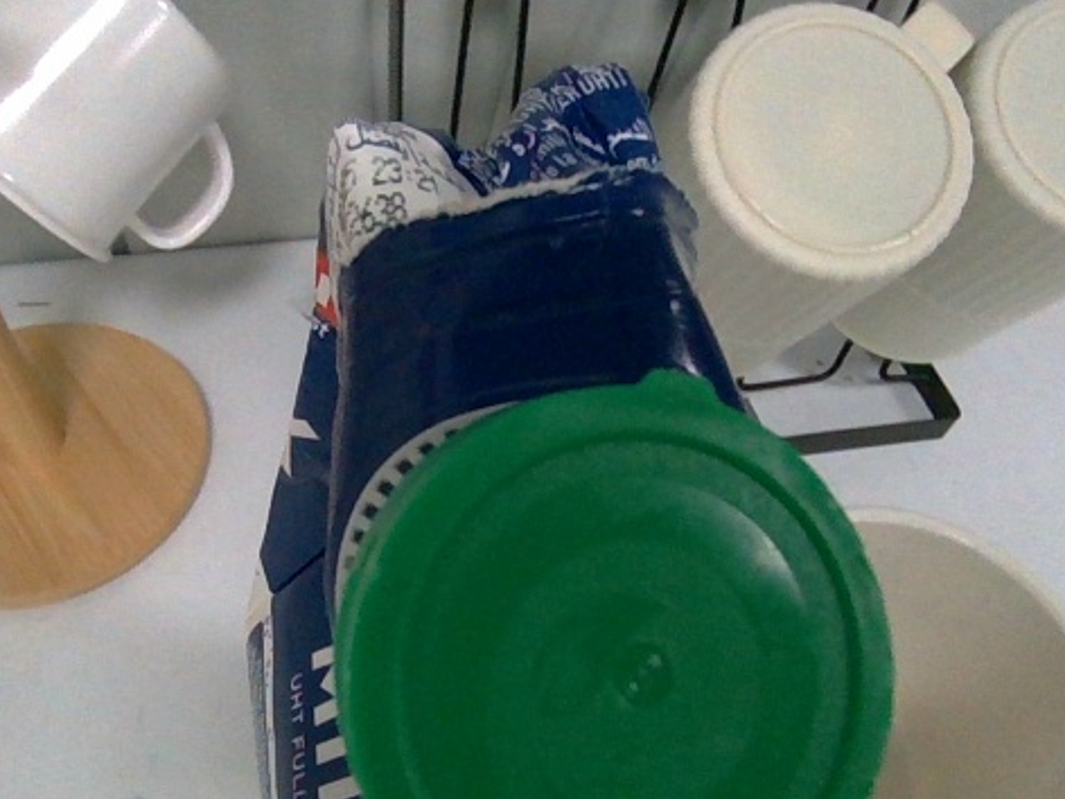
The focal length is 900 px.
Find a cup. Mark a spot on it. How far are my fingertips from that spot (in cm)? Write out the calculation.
Where the fingertips would meet: pixel (517, 660), depth ≈ 10.2 cm
Cup: pixel (64, 77), depth ≈ 22.3 cm
Ahead = object depth - fingertip depth = 22.3 - 10.2 = 12.1 cm
Right of the fingertips ≈ -10.2 cm
Down from the fingertips ≈ -11.9 cm
Distance = √(ahead² + right² + down²) = √(12.1² + (-10.2)² + (-11.9)²) = 19.8 cm
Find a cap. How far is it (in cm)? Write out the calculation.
Location: (614, 671)
Edge pixels: (339, 685), (890, 685)
Size in pixels = 890 - 339 = 551 px
Physical size ≈ 3.6 cm
Depth = focal length × physical size / size in pixels = 900 × 3.6 / 551 = 5.9 cm
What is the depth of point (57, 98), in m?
0.224
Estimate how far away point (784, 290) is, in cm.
22.9
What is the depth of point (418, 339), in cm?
7.4
